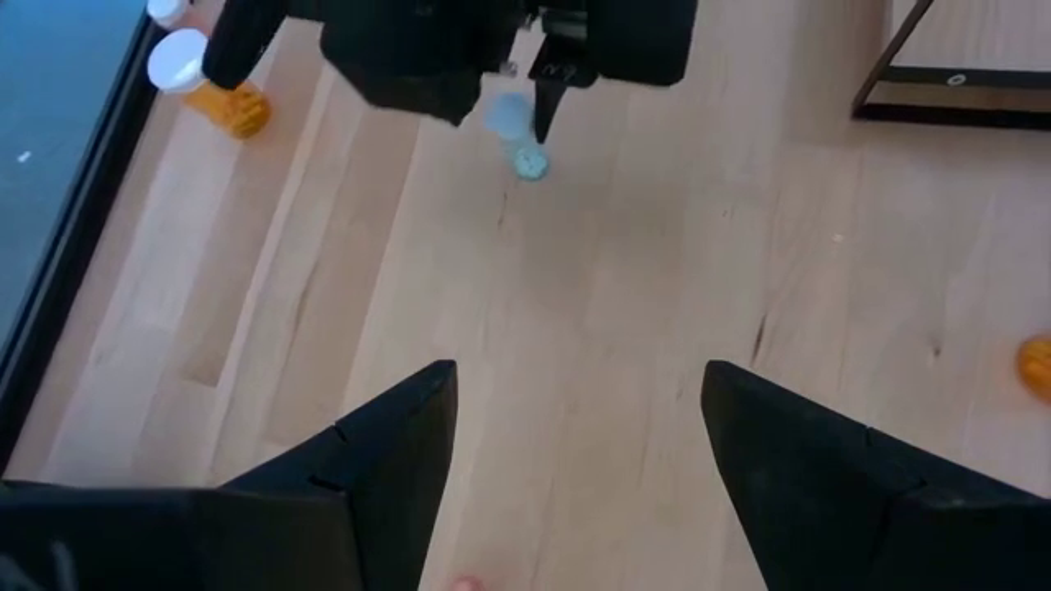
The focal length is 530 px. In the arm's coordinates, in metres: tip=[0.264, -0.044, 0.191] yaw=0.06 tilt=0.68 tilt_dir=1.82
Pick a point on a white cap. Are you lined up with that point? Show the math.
White cap: pixel (173, 66)
Spot straight below the gripper: (606, 445)
Gap right in the image ≈ -0.265 m
Gap up in the image ≈ 0.238 m
Image right, in the arm's axes = (cos(yaw), sin(yaw)) = (cos(0.06), sin(0.06)) = (0.998, 0.060)
Image up, in the arm's axes = (-sin(yaw), cos(yaw)) = (-0.060, 0.998)
Move = gap right × image right + gap up × image up = -0.265 × (0.998, 0.060) + 0.238 × (-0.060, 0.998) = (-0.279, 0.222) m
New position = tip + move = (0.264, -0.044) + (-0.279, 0.222) = (-0.015, 0.178) m
Length of the move = √((-0.279)² + 0.222²) = 0.357 m
Lined up (within 0.02 m)? 0.357 ≥ 0.02, so no
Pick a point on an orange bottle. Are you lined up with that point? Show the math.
Orange bottle: pixel (235, 109)
Spot straight below the gripper: (606, 445)
Gap right in the image ≈ -0.253 m
Gap up in the image ≈ 0.238 m
Image right, in the arm's axes = (cos(yaw), sin(yaw)) = (cos(0.06), sin(0.06)) = (0.998, 0.060)
Image up, in the arm's axes = (-sin(yaw), cos(yaw)) = (-0.060, 0.998)
Move = gap right × image right + gap up × image up = -0.253 × (0.998, 0.060) + 0.238 × (-0.060, 0.998) = (-0.267, 0.222) m
New position = tip + move = (0.264, -0.044) + (-0.267, 0.222) = (-0.003, 0.178) m
Length of the move = √((-0.267)² + 0.222²) = 0.347 m
Lined up (within 0.02 m)? 0.347 ≥ 0.02, so no
